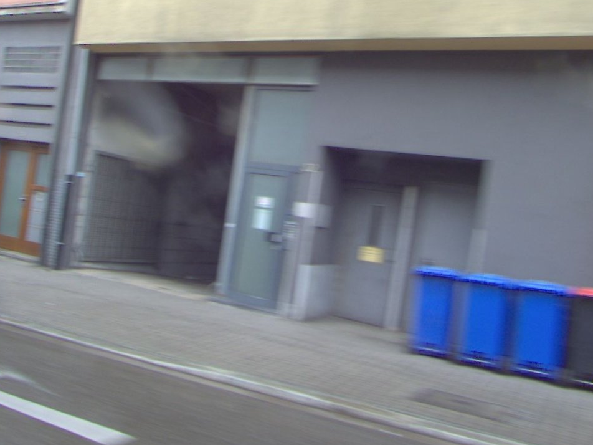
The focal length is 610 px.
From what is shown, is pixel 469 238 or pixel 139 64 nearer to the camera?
pixel 469 238

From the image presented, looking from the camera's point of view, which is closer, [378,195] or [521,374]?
[521,374]

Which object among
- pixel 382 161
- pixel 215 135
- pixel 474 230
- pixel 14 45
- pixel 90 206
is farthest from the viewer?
pixel 215 135

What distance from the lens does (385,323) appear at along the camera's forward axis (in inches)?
373

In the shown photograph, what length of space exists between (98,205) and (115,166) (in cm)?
84

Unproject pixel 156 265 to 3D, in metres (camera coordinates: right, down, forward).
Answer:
(-3.16, 0.92, 13.71)

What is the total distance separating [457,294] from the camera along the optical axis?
7.45 m

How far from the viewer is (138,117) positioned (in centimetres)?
1269

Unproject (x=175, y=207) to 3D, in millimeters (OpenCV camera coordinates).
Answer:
(-2808, -335, 14061)

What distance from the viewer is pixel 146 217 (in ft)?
43.6

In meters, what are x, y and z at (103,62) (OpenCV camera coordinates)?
(-3.69, -2.93, 11.61)

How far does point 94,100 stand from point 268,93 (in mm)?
3878

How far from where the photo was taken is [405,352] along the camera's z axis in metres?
7.82

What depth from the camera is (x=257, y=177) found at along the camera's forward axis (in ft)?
32.3

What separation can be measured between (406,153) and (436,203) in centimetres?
98

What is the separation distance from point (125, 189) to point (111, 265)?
1.54 meters

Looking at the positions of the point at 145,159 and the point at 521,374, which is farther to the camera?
the point at 145,159

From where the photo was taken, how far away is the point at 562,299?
22.4 feet

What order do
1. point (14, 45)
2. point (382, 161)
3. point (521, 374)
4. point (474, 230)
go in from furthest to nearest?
point (14, 45) > point (382, 161) > point (474, 230) > point (521, 374)

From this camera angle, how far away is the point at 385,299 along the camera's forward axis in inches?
375

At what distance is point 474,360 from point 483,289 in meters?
0.83

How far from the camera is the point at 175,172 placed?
45.7 ft

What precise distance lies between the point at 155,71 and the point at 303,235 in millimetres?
4283
